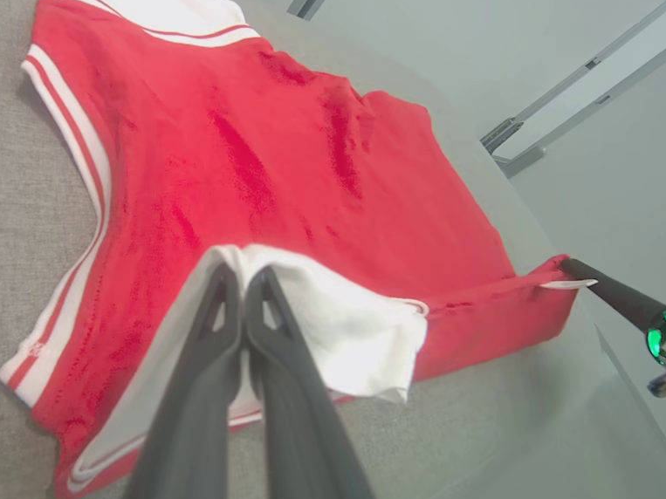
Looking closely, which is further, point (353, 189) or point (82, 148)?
point (353, 189)

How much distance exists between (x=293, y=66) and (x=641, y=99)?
49.47 inches

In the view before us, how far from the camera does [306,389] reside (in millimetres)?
71

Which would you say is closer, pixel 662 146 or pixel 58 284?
pixel 58 284

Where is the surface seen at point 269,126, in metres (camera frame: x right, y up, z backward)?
(-0.042, 0.083, -0.284)

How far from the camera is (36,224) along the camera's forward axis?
15.3 centimetres

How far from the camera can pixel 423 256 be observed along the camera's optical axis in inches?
13.13

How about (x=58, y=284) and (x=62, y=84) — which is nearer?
(x=58, y=284)

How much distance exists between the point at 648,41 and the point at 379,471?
141.5cm

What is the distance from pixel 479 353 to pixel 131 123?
10.56 inches

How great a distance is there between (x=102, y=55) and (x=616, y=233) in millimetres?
1406

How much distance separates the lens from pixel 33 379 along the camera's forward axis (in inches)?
5.16

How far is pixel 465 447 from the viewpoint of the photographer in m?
0.296

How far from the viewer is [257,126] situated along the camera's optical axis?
10.69 inches

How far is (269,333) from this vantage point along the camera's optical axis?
0.268 ft

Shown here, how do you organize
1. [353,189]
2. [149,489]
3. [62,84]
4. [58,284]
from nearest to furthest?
[149,489], [58,284], [62,84], [353,189]

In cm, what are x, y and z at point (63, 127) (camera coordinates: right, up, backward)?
(-11.9, 5.5, -17.2)

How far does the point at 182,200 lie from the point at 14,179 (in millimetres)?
72

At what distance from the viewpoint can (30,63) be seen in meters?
0.166

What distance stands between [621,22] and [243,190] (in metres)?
1.346

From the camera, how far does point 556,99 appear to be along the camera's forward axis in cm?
137.5

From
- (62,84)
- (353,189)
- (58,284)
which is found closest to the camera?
(58,284)

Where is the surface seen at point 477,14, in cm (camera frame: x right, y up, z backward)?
(30.9, 50.9, -98.1)
